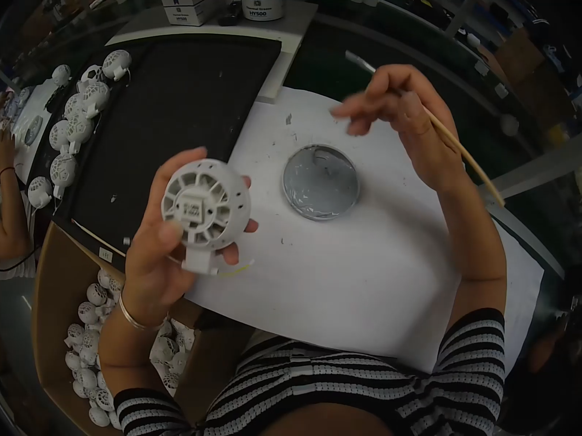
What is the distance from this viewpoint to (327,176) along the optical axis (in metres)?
0.286

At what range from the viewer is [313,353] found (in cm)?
30.4

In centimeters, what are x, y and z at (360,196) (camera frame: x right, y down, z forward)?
(9.4, -2.9, 29.0)

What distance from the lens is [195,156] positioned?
141mm

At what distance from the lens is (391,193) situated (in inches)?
11.57

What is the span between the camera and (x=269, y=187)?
293 millimetres

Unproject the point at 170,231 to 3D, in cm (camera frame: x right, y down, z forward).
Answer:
(-7.1, 0.8, 11.9)

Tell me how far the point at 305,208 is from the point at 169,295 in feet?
0.595

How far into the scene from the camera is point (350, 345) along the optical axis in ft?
0.854

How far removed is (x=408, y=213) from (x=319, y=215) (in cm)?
13.4

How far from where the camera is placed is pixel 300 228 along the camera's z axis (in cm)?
28.5

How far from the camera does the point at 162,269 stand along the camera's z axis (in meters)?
0.146

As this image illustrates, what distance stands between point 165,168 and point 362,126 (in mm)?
152

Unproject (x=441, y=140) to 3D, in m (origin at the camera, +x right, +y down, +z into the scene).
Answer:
(0.106, -0.054, 0.123)

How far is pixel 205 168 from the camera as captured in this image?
131mm
